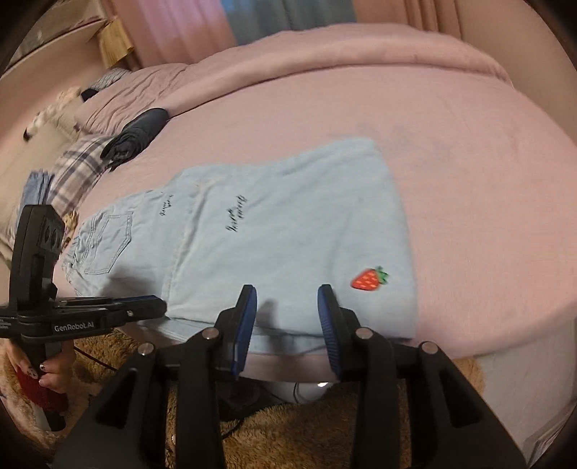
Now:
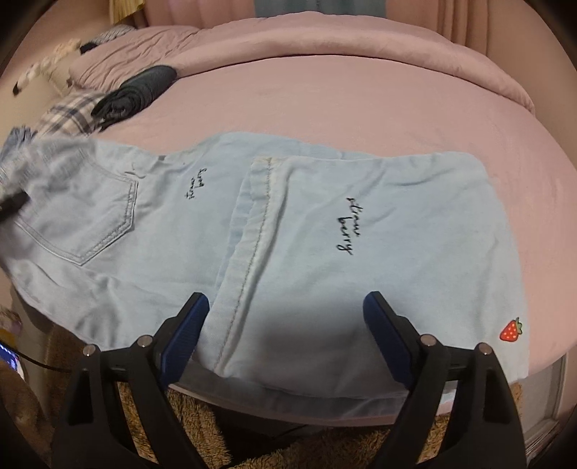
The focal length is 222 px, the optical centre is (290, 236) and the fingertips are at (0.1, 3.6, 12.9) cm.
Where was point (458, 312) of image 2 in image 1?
[311, 266]
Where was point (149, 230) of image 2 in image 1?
[139, 239]
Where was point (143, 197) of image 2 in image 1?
[136, 219]
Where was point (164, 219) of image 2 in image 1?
[148, 231]
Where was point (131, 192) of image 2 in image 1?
[128, 218]
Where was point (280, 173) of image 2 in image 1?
[202, 191]
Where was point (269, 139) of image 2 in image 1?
[210, 168]
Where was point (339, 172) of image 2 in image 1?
[243, 180]
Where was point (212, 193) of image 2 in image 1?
[175, 210]
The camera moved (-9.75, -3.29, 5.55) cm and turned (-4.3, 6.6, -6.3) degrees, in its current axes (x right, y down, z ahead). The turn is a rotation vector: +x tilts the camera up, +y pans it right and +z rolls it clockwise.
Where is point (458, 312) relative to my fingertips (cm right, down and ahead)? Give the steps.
In image 1: (311, 266)
Lens distortion: too large to triangulate
Depth ≈ 9.8 cm
Right of the camera ≈ 10.0 cm
Down from the camera ≈ 4.5 cm
From the fingertips = (right, down, depth) - fingertips = (10.0, 4.5, 9.8) - (0.1, 3.6, 12.9) = (9.9, 0.9, -3.1) cm
Between the fingers? no
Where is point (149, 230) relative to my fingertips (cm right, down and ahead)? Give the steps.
In image 1: (139, 239)
Lens distortion: too large to triangulate
Depth ≈ 15.0 cm
Right of the camera ≈ -11.1 cm
Down from the camera ≈ -0.5 cm
From the fingertips = (right, down, depth) - fingertips = (-11.1, -0.5, 15.0) - (0.1, 3.6, 12.9) = (-11.2, -4.1, 2.1) cm
Between the fingers? no
